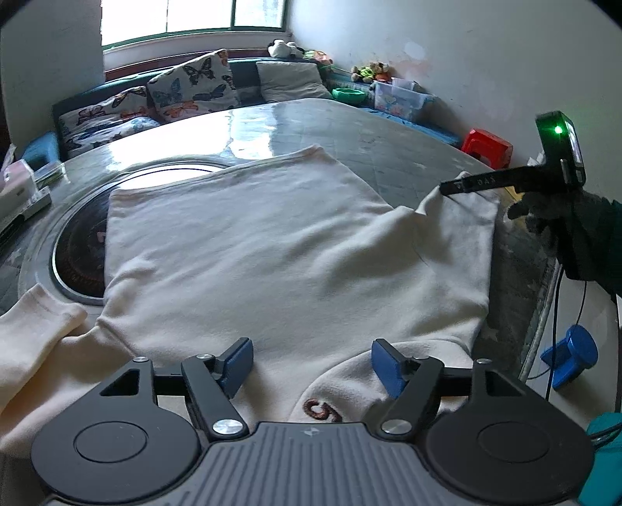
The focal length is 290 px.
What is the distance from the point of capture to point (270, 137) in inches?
17.42

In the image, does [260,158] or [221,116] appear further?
[221,116]

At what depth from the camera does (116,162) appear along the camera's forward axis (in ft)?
1.18

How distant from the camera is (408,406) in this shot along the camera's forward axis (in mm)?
68

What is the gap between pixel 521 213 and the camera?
26.9 centimetres

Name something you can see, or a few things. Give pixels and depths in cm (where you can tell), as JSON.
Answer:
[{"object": "butterfly cushions", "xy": [194, 88], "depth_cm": 153.7}, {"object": "cream sweatshirt", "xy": [271, 249], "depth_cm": 23.4}, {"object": "window", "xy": [194, 17]}]

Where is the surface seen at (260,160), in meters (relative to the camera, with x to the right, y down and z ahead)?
(-0.068, -0.147, 0.351)

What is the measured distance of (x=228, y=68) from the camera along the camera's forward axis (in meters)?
1.64

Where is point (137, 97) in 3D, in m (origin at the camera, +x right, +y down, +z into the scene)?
(-1.117, -1.115, 1.331)

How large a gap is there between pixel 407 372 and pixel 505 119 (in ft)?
7.29

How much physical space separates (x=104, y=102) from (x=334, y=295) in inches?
76.93

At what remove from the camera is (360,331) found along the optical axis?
0.598 feet

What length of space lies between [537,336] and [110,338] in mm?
331

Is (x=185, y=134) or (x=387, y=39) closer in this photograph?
(x=185, y=134)

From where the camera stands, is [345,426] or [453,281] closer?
[345,426]

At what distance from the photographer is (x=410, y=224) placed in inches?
9.87

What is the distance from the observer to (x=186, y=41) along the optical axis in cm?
180.2

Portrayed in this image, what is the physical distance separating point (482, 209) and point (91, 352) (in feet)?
1.41
